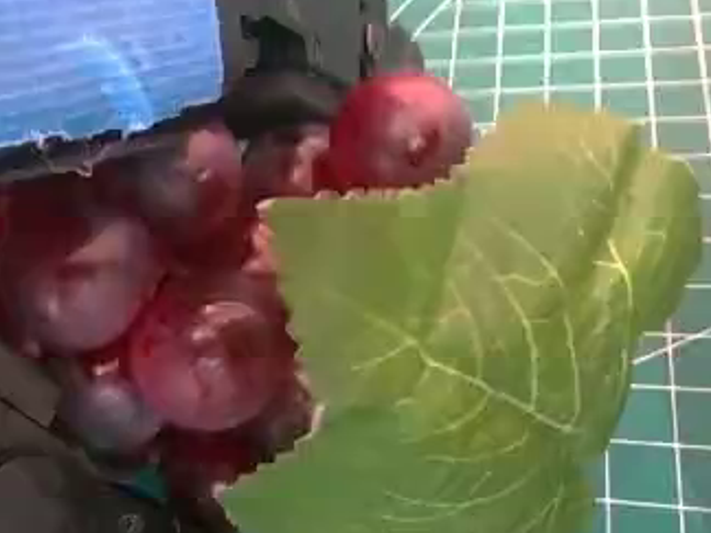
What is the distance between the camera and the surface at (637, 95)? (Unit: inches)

approximately 7.7 inches

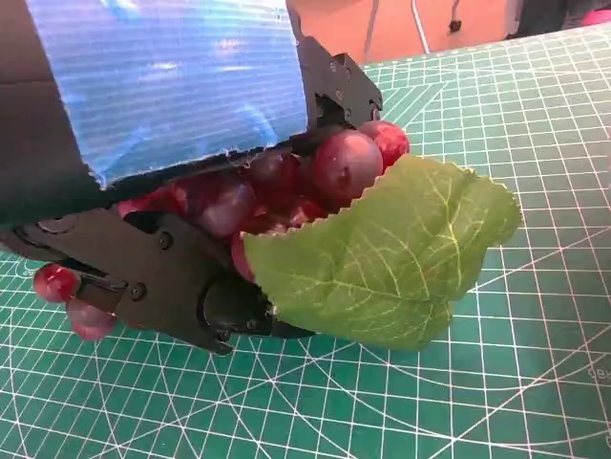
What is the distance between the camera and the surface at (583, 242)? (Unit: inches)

approximately 5.6 inches

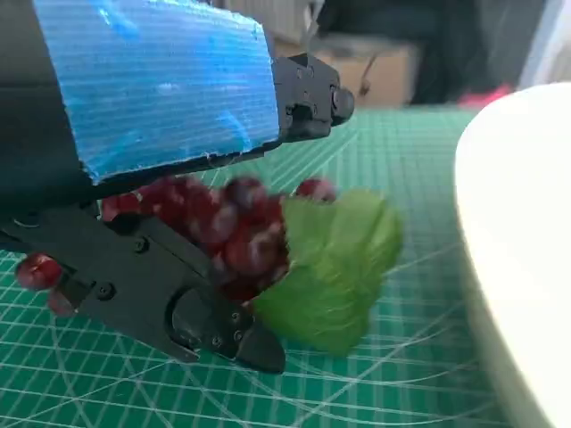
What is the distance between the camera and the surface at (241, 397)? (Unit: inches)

approximately 5.7 inches

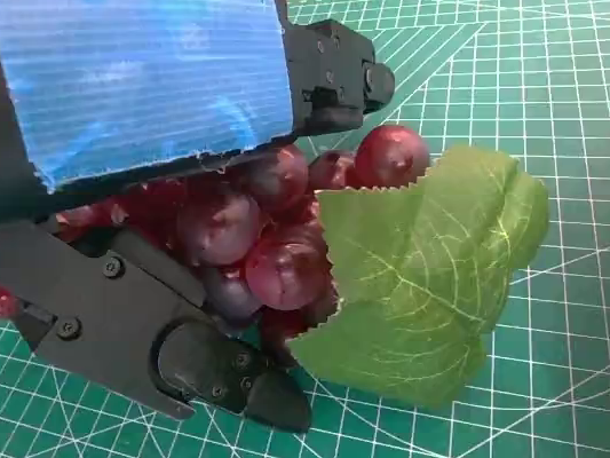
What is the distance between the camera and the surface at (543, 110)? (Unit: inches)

approximately 7.6 inches

